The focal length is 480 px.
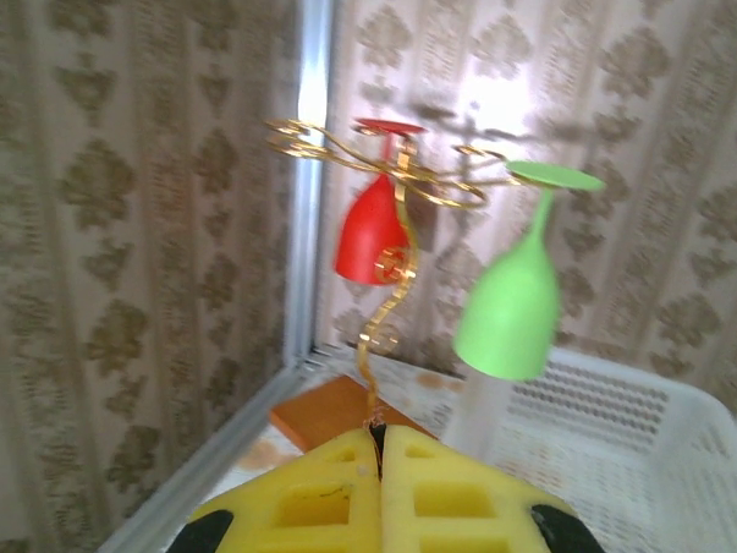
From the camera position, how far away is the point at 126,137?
1.240ft

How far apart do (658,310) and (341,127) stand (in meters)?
0.462

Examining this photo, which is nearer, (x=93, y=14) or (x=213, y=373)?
(x=93, y=14)

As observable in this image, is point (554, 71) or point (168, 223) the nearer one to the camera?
point (168, 223)

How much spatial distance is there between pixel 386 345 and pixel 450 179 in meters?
0.272

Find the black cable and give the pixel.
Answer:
(375, 432)

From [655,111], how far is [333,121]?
0.379m

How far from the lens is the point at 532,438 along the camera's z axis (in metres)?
0.571

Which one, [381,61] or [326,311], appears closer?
[381,61]

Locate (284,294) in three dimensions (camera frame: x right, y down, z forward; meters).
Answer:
(-0.122, 0.026, 0.695)

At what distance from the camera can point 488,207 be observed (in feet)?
1.991

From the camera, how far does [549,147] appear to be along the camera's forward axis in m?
0.557

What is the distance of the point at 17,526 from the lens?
1.197ft

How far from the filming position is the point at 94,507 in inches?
17.14

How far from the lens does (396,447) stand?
8.2 centimetres

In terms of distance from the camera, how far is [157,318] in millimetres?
458

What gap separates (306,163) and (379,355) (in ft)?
1.014

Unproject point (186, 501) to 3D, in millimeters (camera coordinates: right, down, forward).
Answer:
(-179, 220, 464)
